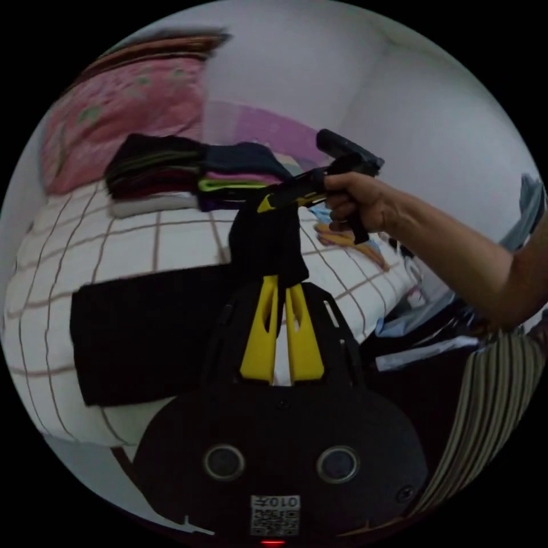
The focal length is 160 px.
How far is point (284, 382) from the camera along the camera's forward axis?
38.7 centimetres

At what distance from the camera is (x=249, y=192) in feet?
2.12
